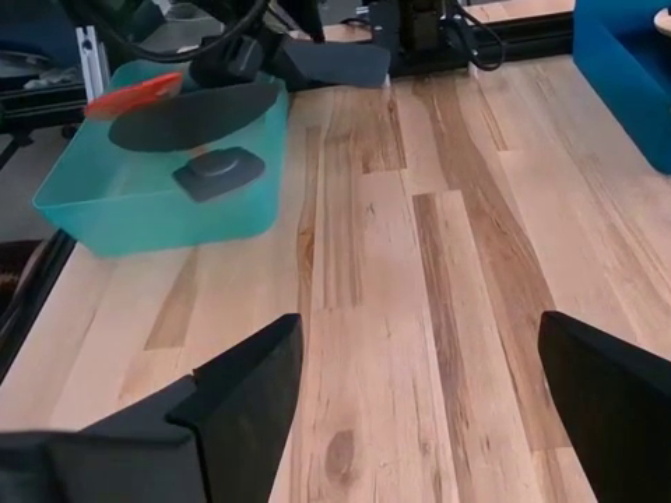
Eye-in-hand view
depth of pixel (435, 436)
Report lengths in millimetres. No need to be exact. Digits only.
264

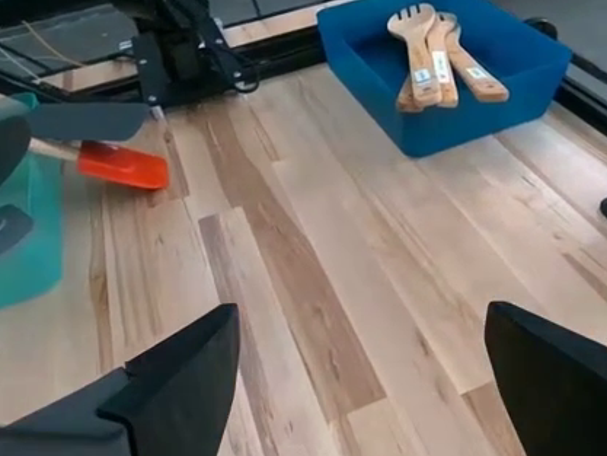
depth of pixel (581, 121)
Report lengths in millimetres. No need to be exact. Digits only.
481

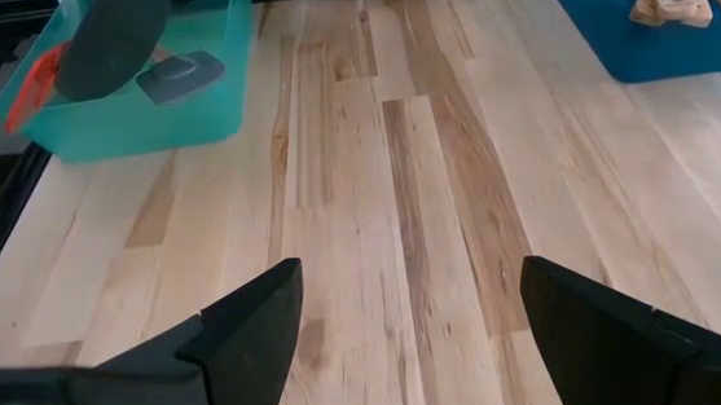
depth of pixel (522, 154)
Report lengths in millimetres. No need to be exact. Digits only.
338

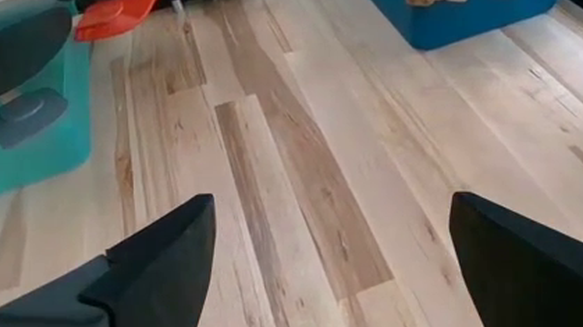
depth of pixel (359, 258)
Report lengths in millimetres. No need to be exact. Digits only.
333

